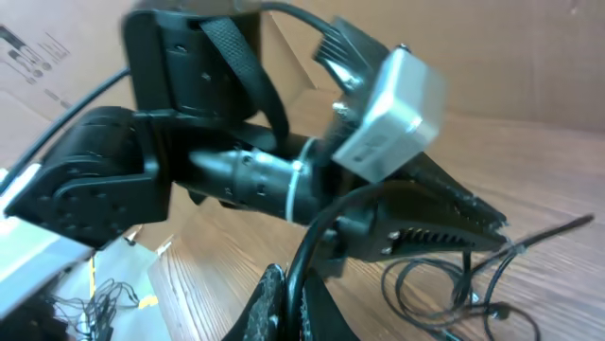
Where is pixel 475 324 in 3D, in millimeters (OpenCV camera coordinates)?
(247, 218, 427)

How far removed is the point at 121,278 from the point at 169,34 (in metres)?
2.908

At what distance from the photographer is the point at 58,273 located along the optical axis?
20.8cm

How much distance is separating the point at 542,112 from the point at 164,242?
3.439 feet

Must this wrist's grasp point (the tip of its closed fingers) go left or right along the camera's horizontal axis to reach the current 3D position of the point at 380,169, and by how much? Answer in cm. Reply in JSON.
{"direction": "right", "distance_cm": 3.7}

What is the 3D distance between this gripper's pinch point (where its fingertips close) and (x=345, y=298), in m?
0.508

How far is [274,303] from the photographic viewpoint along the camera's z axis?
2.70 inches

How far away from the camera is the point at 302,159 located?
0.179 metres

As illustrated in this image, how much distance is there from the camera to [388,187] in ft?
0.531

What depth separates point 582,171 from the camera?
469 mm

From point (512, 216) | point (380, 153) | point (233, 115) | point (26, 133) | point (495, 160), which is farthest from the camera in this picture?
point (26, 133)

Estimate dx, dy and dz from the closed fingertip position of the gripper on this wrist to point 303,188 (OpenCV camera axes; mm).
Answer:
(2, -23, 81)

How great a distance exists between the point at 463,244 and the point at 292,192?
0.107 metres

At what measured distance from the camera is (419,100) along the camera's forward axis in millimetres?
114

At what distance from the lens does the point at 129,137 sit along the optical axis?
0.189 m

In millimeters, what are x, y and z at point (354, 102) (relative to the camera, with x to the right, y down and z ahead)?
(22, -27, 125)

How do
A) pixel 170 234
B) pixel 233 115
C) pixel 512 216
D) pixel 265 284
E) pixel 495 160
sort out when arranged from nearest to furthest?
pixel 265 284 → pixel 233 115 → pixel 512 216 → pixel 495 160 → pixel 170 234

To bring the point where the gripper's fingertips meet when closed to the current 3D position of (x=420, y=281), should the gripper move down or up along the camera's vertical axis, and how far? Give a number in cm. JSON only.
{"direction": "down", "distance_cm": 15.0}

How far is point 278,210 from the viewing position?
7.38 inches

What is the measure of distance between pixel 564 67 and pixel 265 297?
0.579 m

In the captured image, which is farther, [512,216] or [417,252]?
[512,216]

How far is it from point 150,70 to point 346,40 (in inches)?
3.90

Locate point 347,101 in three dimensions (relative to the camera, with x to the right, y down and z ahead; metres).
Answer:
(0.020, -0.028, 0.129)

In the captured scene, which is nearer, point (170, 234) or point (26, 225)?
point (26, 225)

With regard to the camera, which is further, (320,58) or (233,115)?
(233,115)

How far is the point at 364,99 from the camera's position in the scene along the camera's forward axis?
122mm

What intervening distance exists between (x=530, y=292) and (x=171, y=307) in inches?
30.92
